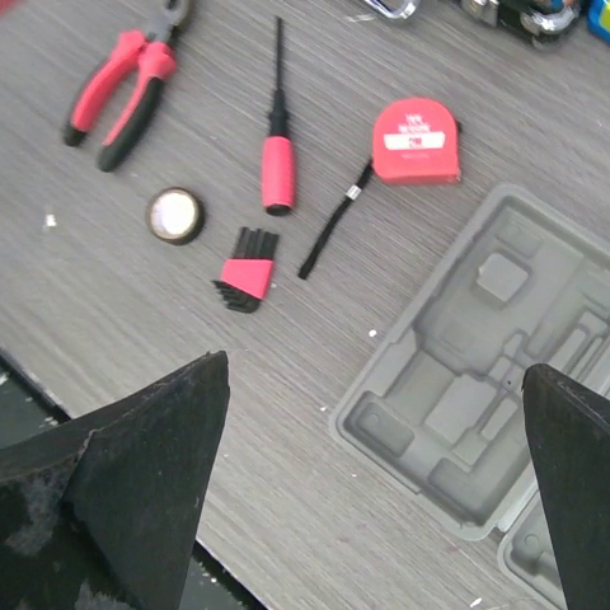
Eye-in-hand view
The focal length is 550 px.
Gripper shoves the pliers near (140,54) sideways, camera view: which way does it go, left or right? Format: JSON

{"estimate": "left"}

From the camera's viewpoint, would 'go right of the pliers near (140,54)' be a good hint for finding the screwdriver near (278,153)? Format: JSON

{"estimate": "yes"}

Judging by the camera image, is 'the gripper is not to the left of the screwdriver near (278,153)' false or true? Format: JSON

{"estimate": "true"}

